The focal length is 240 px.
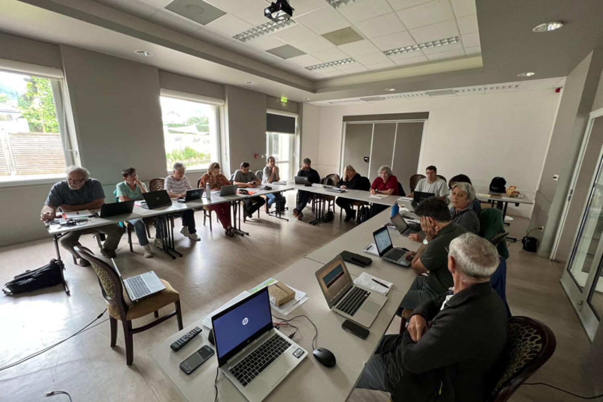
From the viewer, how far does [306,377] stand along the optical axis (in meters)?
1.04

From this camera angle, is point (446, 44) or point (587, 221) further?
point (446, 44)

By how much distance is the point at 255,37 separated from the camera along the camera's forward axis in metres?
3.91

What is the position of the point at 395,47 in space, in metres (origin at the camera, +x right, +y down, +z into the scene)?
(1.64, -2.69, 4.23)

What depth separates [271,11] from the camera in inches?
101

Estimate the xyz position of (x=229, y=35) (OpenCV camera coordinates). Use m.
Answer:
(-1.16, -2.66, 3.87)

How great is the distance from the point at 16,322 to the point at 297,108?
7571 millimetres

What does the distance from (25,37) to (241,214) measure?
4.30m

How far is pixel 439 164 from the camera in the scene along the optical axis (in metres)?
6.81

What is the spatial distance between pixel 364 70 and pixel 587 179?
428 cm

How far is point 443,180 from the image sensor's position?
14.3ft

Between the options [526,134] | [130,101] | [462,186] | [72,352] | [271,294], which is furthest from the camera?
[526,134]

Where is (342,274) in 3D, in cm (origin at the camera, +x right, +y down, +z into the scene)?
(27, 48, 159)

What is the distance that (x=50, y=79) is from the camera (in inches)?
147

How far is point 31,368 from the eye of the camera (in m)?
1.77

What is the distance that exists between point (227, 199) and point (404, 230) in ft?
8.62

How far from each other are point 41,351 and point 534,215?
6.94m

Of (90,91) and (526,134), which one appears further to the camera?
(526,134)

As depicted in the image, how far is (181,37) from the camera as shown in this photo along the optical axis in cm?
378

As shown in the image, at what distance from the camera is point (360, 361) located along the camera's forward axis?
111cm

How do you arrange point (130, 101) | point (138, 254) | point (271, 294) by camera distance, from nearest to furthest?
point (271, 294) < point (138, 254) < point (130, 101)

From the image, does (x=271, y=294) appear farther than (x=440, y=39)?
No

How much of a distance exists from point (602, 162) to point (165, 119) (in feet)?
22.9
